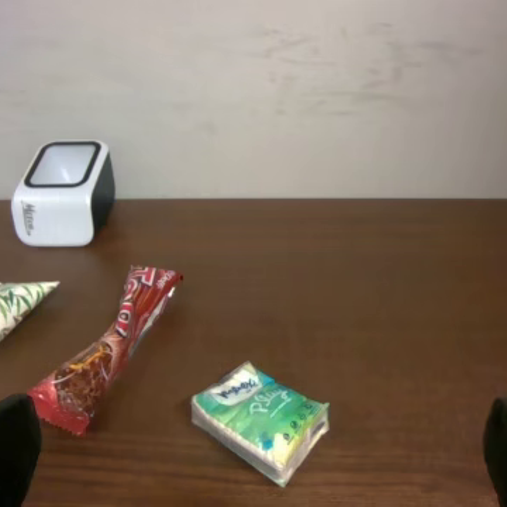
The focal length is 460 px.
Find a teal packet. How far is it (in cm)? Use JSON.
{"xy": [258, 416], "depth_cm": 27.4}
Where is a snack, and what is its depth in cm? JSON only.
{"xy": [68, 395], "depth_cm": 30.4}
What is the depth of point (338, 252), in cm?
51.1
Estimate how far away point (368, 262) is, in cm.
49.2
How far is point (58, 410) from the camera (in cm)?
29.9
